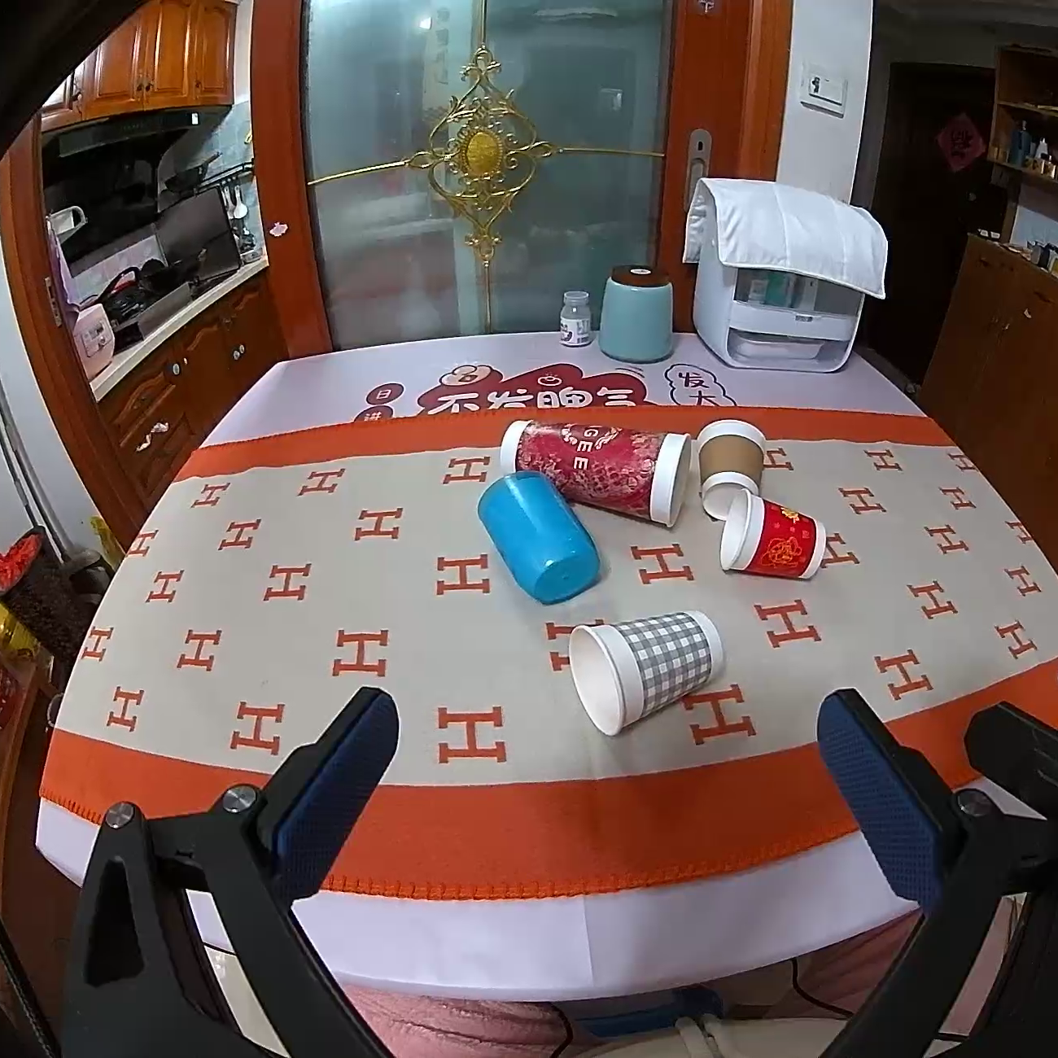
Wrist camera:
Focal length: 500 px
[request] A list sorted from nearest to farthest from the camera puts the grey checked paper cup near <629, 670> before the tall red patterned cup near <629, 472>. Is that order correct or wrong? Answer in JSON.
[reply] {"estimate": "correct"}
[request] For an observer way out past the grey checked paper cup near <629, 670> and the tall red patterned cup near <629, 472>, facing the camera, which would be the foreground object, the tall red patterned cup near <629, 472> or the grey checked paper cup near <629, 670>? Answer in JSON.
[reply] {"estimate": "the tall red patterned cup"}
